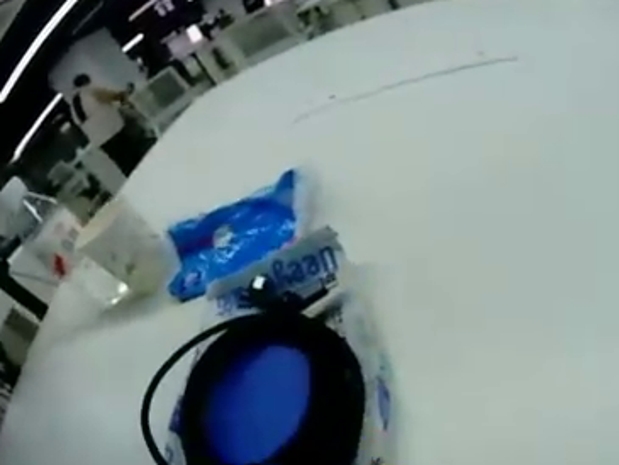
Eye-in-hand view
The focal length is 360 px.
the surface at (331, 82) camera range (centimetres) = 51
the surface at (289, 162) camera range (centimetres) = 36
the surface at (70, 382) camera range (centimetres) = 29
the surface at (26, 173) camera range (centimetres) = 375
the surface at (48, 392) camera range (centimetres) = 30
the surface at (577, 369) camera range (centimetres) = 11
